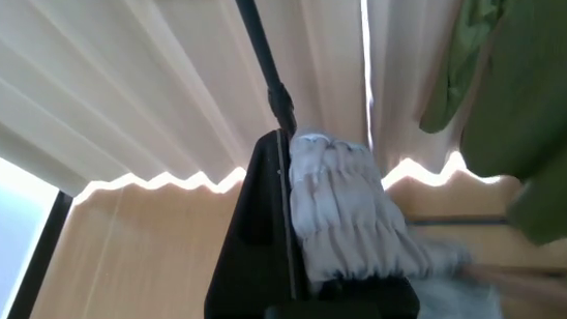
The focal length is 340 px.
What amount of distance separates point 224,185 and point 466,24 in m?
1.12

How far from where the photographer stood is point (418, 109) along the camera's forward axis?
93.2 cm

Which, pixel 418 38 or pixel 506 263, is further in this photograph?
pixel 506 263

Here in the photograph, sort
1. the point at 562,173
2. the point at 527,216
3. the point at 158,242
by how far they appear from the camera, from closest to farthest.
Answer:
the point at 562,173, the point at 527,216, the point at 158,242

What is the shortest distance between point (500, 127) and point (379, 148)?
0.52 metres

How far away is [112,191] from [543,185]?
1676 millimetres

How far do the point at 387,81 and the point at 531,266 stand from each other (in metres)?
0.72

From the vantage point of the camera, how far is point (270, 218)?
9.1cm

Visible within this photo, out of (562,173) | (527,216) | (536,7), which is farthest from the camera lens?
(527,216)

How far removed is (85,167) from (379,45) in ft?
4.45

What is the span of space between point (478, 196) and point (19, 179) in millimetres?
1759

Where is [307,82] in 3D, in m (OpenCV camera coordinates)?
(0.062, -0.207, 0.917)

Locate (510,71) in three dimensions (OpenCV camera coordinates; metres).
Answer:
(0.349, -0.135, 0.541)

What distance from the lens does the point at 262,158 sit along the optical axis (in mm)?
114

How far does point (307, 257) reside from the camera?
8.1 centimetres

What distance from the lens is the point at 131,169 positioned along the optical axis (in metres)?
1.46

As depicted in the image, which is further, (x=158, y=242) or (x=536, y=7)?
(x=158, y=242)

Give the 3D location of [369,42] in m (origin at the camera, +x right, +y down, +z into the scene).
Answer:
(0.180, -0.246, 0.726)

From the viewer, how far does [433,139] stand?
108.5 centimetres

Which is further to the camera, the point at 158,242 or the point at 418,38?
the point at 158,242

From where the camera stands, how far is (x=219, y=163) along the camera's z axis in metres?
1.35

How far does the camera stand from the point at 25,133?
48.23 inches

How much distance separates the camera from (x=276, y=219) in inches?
3.56
